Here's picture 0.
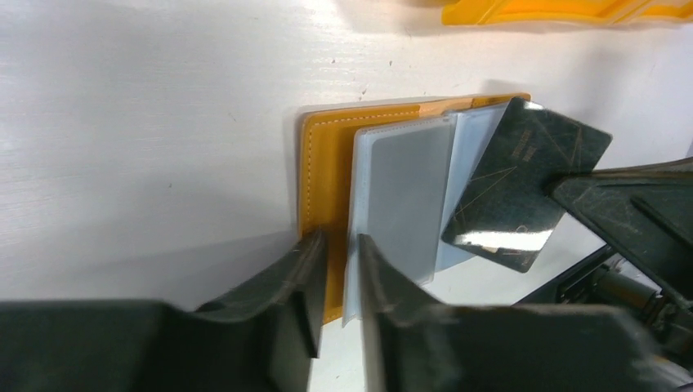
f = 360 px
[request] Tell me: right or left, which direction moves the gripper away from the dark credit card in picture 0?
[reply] left
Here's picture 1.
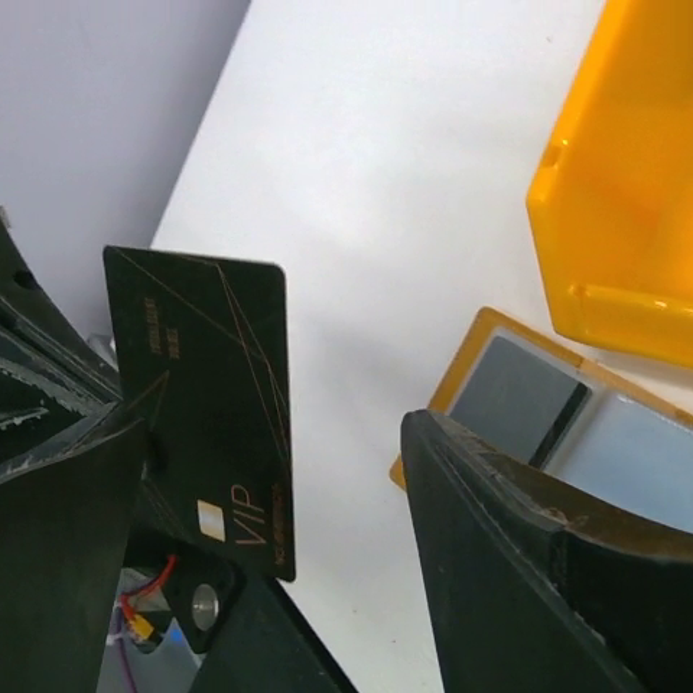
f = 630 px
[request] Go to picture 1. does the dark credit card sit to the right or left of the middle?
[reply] left
